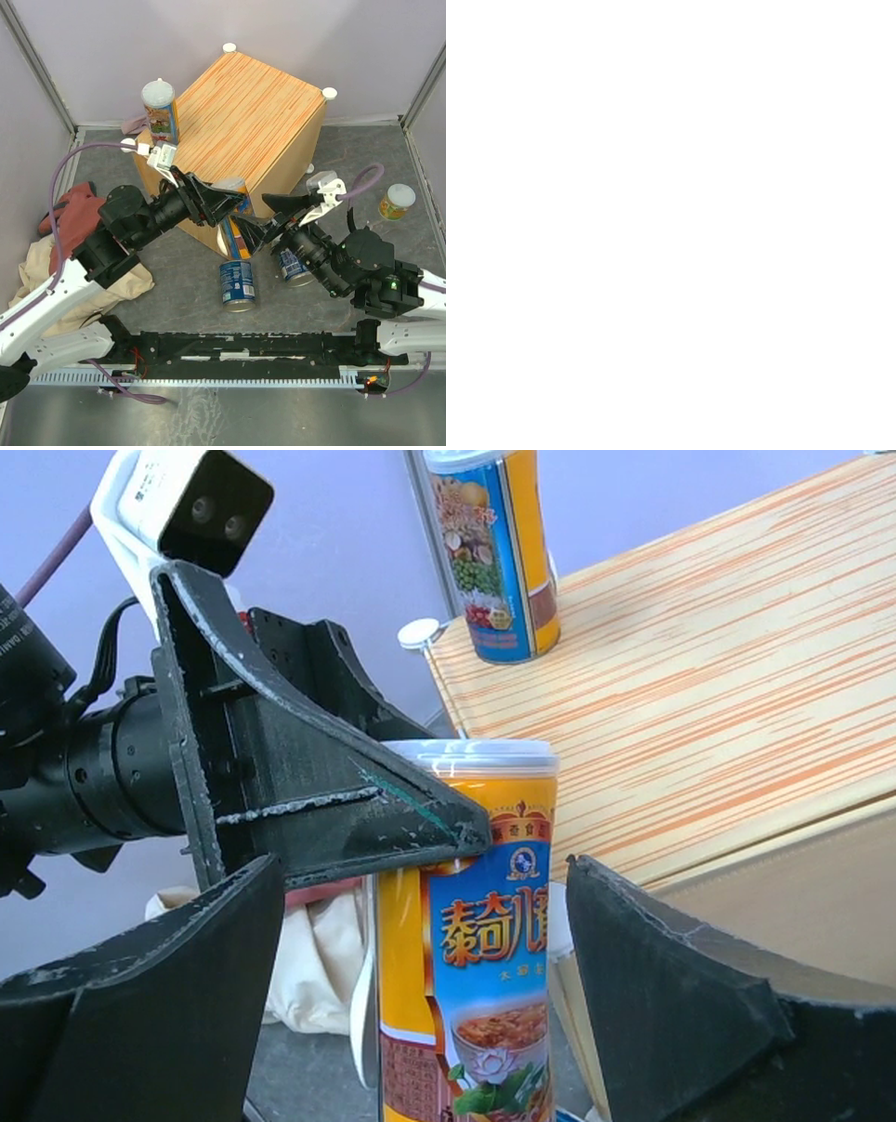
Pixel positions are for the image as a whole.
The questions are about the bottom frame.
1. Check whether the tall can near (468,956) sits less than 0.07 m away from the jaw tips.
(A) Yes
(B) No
(A)
